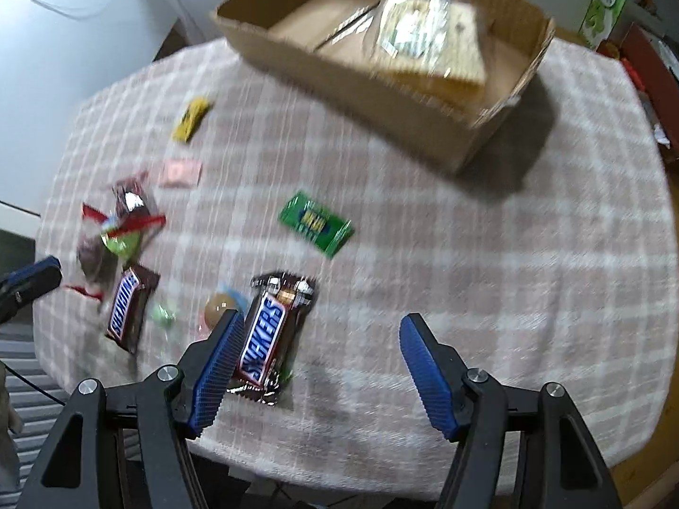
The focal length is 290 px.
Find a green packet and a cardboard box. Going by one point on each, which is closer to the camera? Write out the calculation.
Green packet: pixel (303, 214), depth ≈ 19.2 cm
Cardboard box: pixel (279, 20), depth ≈ 24.6 cm
Comparison: 19.2 < 24.6
Closer to the camera: green packet
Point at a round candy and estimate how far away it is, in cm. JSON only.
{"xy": [213, 306], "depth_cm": 18.3}
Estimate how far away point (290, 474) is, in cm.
15.5
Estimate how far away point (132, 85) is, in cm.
30.2
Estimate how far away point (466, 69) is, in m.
0.146
